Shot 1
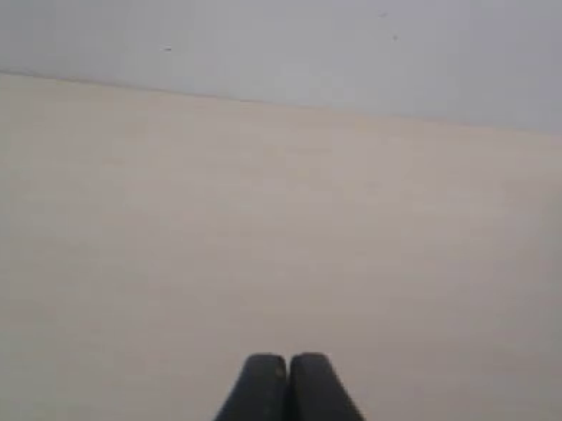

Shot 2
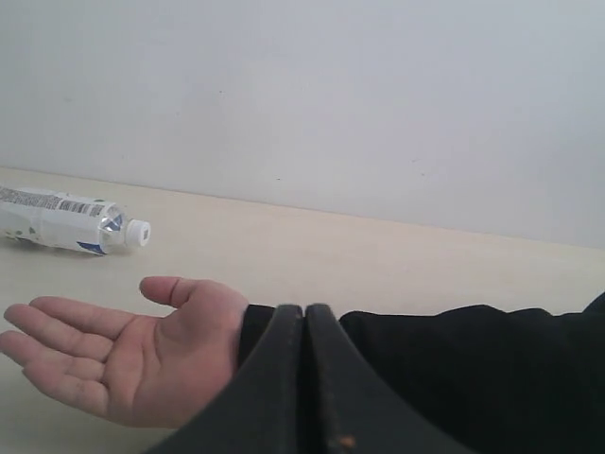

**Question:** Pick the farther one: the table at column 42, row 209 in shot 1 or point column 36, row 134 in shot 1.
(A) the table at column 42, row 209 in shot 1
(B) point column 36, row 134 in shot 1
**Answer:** (B)

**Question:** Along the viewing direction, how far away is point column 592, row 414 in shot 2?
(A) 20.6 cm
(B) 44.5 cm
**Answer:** (A)

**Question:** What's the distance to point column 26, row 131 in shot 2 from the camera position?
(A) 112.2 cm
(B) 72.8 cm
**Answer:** (B)

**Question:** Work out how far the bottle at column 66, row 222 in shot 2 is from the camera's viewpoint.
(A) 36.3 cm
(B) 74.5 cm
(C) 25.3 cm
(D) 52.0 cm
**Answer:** (D)

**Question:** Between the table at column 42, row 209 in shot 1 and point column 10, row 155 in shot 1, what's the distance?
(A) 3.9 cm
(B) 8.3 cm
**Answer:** (B)

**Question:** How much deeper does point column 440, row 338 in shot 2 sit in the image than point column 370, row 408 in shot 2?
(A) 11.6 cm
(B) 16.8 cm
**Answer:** (B)

